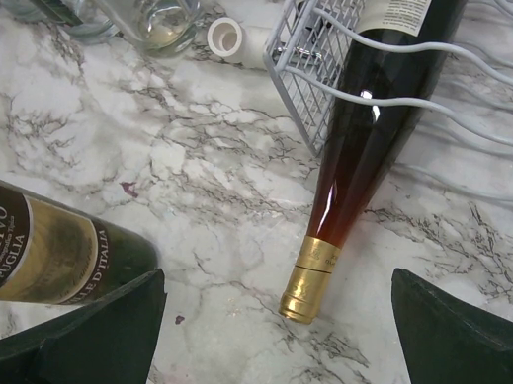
> Camera view: the rack at pixel 311,37 left or right of the gripper?
right
> Is the gripper lined up with the white cap to within 2.5 cm? True or false?
false
> Determine the left-right offset of the wine bottle at pixel 369,135 from the fingertips. Report lengths in centimetres.
right by 6.2 cm
> How far forward along the gripper's axis does the white cap sit relative to the gripper's fingertips (centimetres)?
26.9 cm
